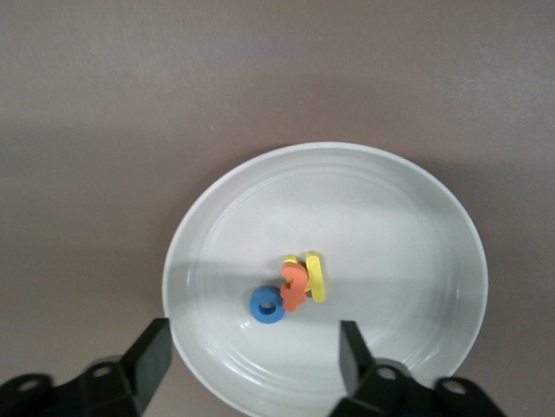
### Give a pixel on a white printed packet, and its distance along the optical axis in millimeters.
White printed packet not found

